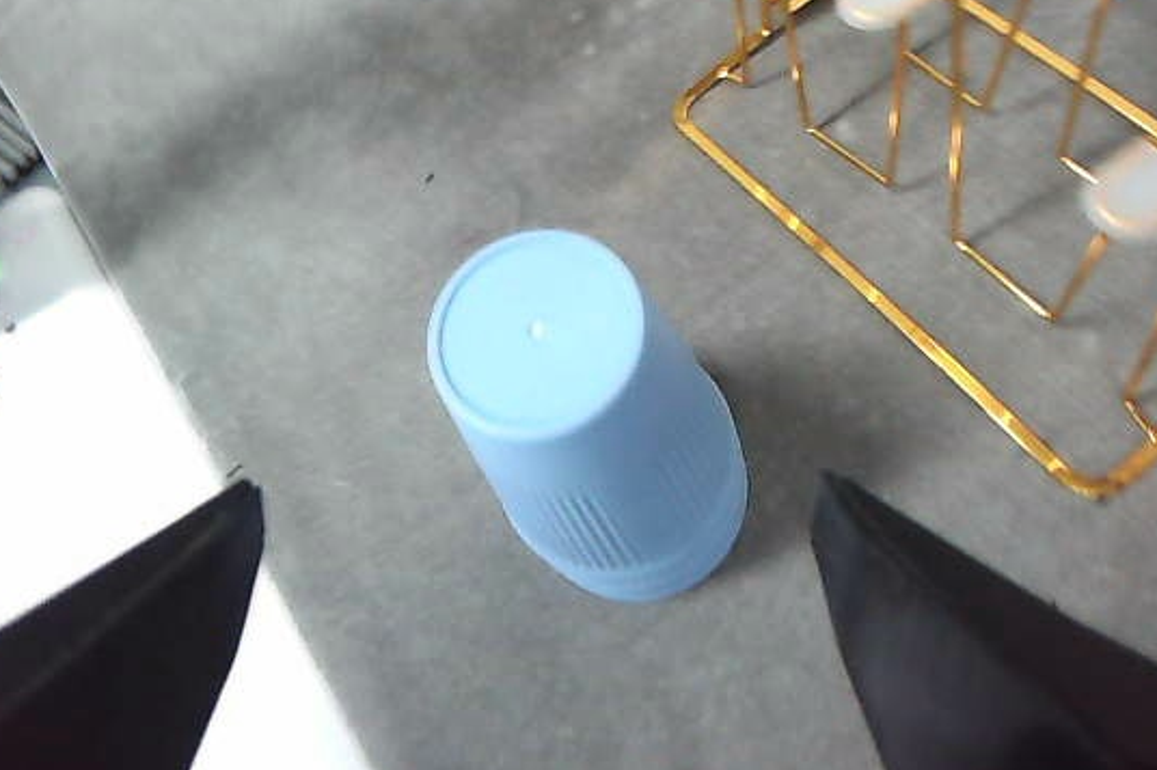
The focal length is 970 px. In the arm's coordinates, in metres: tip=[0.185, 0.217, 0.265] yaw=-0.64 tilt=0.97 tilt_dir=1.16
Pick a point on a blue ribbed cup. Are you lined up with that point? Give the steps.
Blue ribbed cup: pixel (594, 423)
Spot straight below the gripper: (758, 745)
Error right in the picture ≈ -0.017 m
Error up in the picture ≈ 0.053 m
Picture right, in the arm's axes = (cos(yaw), sin(yaw)) = (cos(-0.64), sin(-0.64)) = (0.802, -0.597)
Picture up, in the arm's axes = (-sin(yaw), cos(yaw)) = (0.597, 0.802)
Move = error right · picture right + error up · picture up = -0.017 · (0.802, -0.597) + 0.053 · (0.597, 0.802) = (0.018, 0.053) m
Goal = tip + move = (0.185, 0.217) + (0.018, 0.053) = (0.203, 0.270) m
Length of the move = √(0.018² + 0.053²) = 0.056 m
Lined up (within 0.02 m)? 0.056 ≥ 0.02, so no
